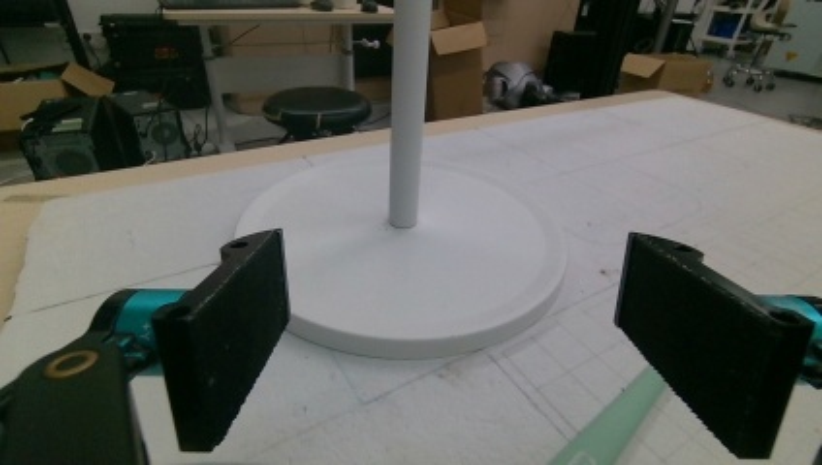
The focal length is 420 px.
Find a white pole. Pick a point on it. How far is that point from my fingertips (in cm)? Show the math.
Where the fingertips would meet: pixel (447, 260), depth ≈ 11.4 cm
White pole: pixel (406, 173), depth ≈ 25.2 cm
Forward = object depth - fingertip depth = 25.2 - 11.4 = 13.8 cm
Right of the fingertips ≈ -1.3 cm
Down from the fingertips ≈ -4.3 cm
Straight-line distance = sqrt(forward^2 + right^2 + down^2) = sqrt(13.8^2 + (-1.3)^2 + (-4.3)^2) = 14.5 cm
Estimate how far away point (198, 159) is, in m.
0.382
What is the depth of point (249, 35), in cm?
196.7
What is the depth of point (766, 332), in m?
0.061
